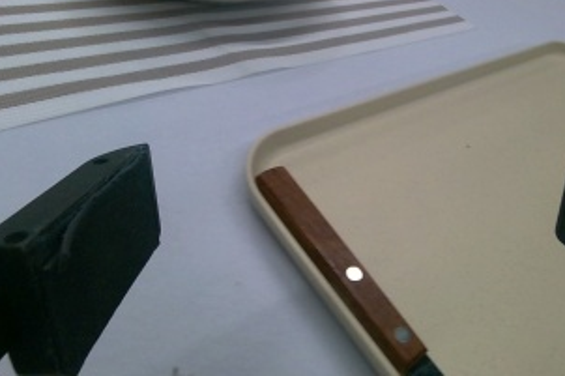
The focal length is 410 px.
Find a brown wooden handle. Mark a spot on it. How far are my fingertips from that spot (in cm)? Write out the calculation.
Where the fingertips would meet: pixel (350, 158), depth ≈ 11.2 cm
Brown wooden handle: pixel (339, 268), depth ≈ 15.5 cm
Forward = object depth - fingertip depth = 15.5 - 11.2 = 4.3 cm
Right of the fingertips ≈ 0.0 cm
Down from the fingertips ≈ 4.2 cm
Distance = √(forward² + right² + down²) = √(4.3² + 0.0² + 4.2²) = 6.0 cm
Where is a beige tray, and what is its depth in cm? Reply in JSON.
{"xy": [429, 169], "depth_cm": 22.8}
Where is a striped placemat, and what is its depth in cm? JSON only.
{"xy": [53, 40], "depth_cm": 24.0}
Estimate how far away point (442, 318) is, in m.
0.17
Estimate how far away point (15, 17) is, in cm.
24.8
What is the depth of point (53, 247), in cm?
5.8
